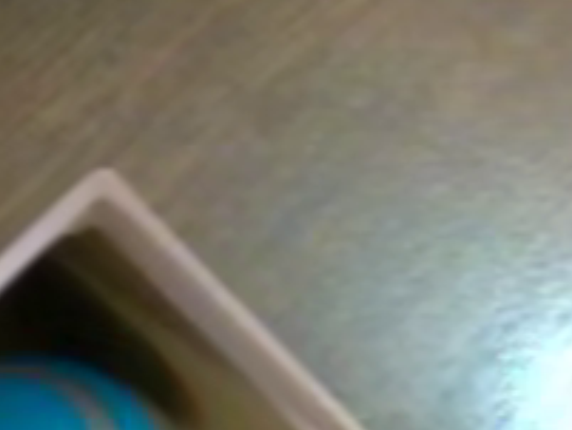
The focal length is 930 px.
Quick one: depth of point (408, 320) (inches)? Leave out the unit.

9.7

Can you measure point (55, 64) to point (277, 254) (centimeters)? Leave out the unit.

7.2

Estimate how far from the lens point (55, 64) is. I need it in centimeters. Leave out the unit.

22.3

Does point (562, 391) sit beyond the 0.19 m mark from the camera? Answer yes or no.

Yes

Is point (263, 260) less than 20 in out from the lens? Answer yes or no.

Yes

